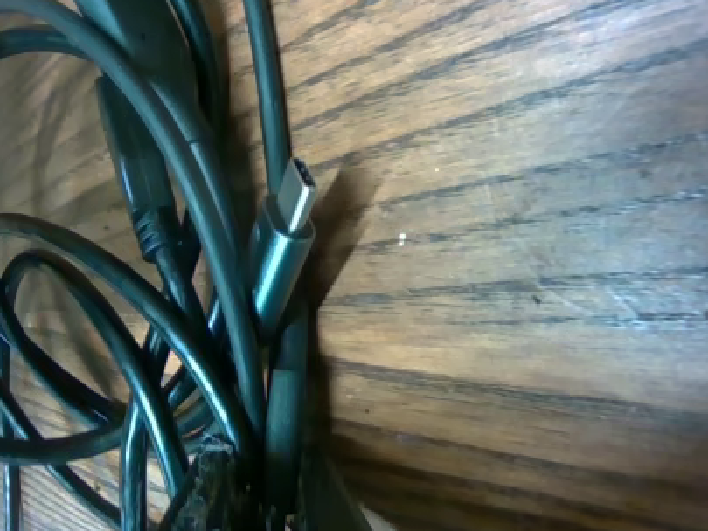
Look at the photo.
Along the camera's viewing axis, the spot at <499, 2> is 2.9 inches out.
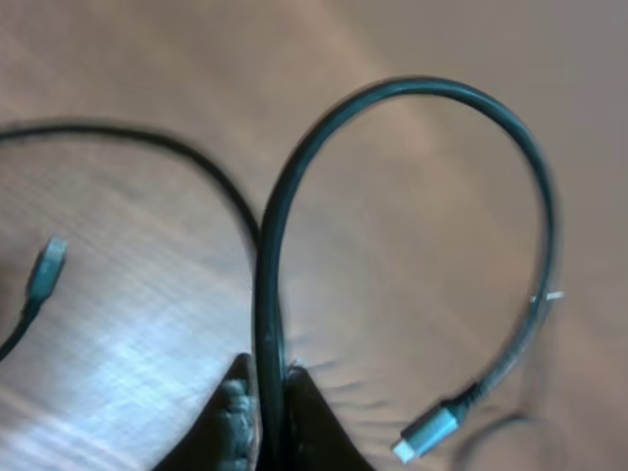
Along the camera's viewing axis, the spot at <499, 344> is 16.7 inches out.
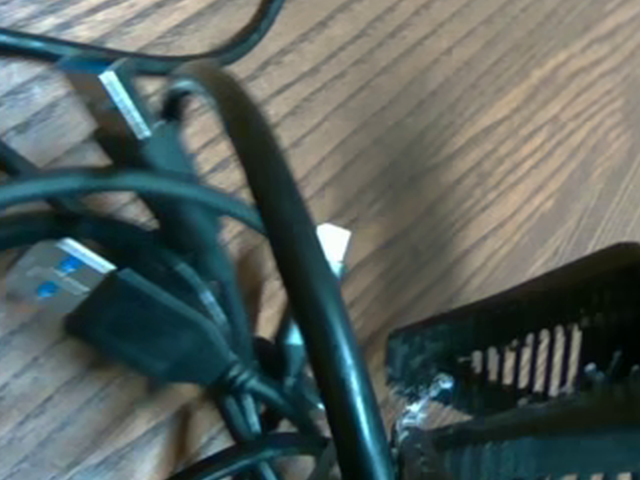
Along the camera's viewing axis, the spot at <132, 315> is 4.7 inches out.
